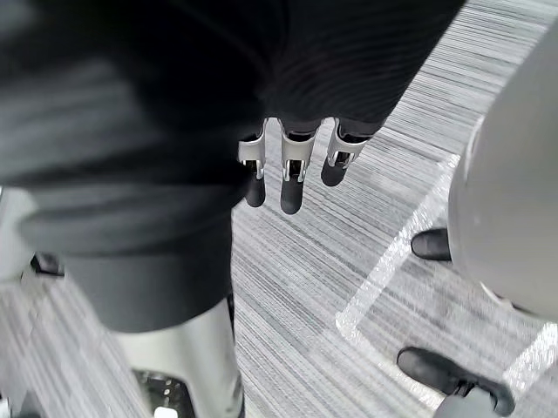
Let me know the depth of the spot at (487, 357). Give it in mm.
Its depth is about 447 mm.
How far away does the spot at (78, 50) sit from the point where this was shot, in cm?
The depth is 3.6 cm.
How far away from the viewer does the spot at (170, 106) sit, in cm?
Around 4.4 cm.
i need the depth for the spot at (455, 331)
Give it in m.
0.469 m.
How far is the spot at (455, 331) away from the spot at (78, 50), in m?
Around 0.603 m.
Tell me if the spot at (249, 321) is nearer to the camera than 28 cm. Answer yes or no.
no
